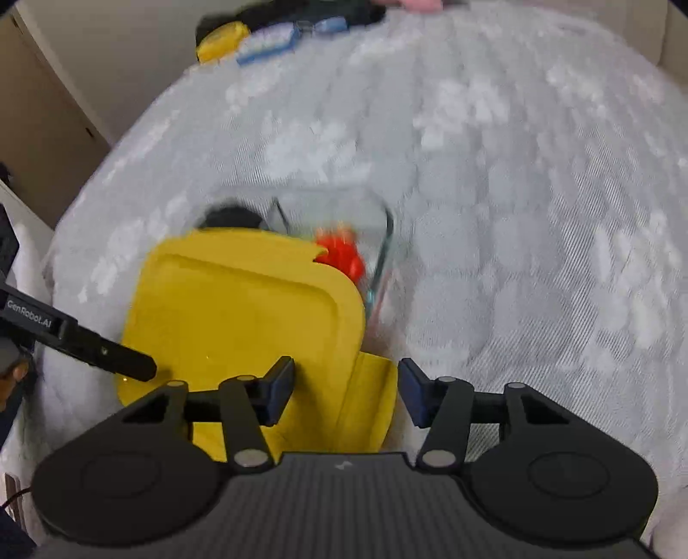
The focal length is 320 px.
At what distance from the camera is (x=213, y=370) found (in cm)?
16.8

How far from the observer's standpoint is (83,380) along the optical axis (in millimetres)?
270

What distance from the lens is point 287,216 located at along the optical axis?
1.018ft

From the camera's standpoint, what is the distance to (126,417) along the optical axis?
0.06 m

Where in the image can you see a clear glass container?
(379,240)

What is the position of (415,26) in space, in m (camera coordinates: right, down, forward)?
(0.161, -0.611, 0.537)

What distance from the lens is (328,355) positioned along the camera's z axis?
143 mm

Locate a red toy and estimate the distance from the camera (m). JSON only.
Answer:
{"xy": [339, 254], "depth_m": 0.217}

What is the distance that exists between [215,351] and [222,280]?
0.141 ft

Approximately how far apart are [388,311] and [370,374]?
0.330 ft

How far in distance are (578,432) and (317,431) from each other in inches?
4.29

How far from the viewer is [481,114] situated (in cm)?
33.3

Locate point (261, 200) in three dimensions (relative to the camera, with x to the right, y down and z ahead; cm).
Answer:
(-9.1, -10.0, 33.1)

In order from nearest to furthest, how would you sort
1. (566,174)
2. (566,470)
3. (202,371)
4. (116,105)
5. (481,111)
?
(566,470), (202,371), (566,174), (481,111), (116,105)

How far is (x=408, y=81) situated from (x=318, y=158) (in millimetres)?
214

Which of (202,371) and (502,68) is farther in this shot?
(502,68)

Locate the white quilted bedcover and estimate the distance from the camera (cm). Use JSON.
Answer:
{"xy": [516, 193], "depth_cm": 26.7}

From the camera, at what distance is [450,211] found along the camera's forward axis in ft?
0.89

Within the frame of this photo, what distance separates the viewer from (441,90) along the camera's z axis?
0.37 meters

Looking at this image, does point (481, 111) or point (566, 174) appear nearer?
point (566, 174)
